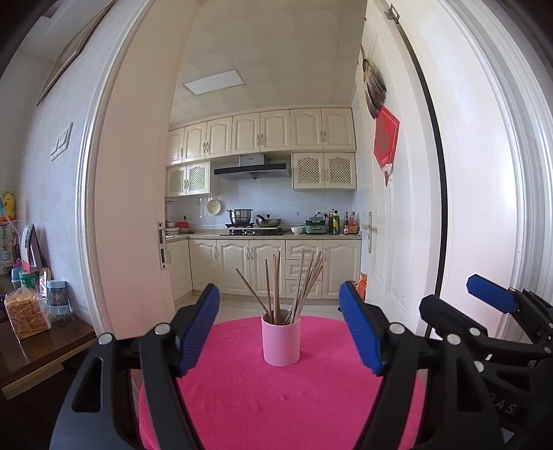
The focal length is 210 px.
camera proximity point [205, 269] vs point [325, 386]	point [325, 386]
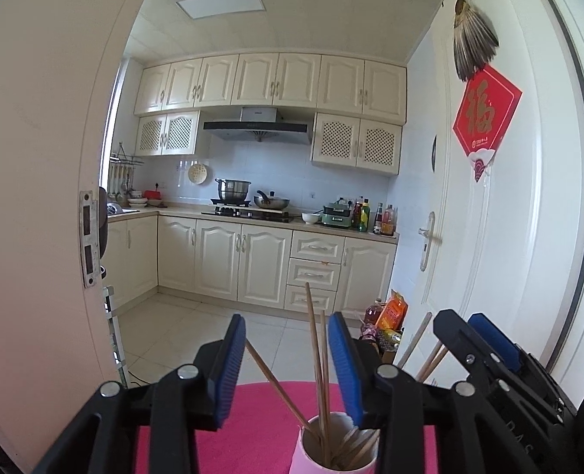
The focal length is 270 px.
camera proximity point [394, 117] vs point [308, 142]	point [394, 117]
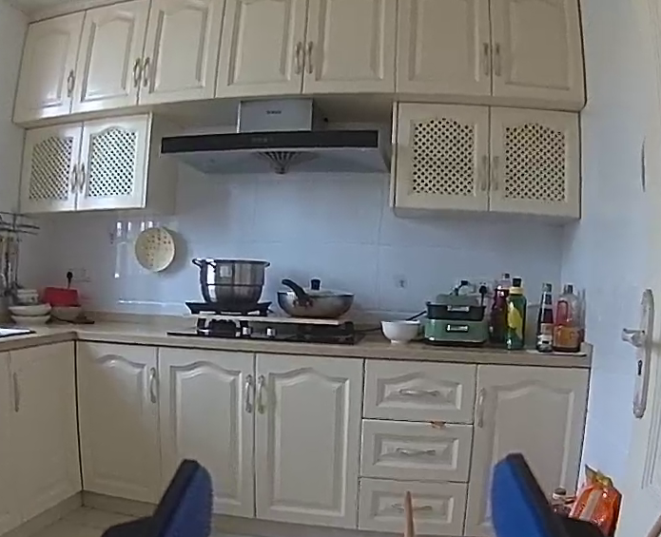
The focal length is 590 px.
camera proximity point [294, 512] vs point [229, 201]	point [294, 512]
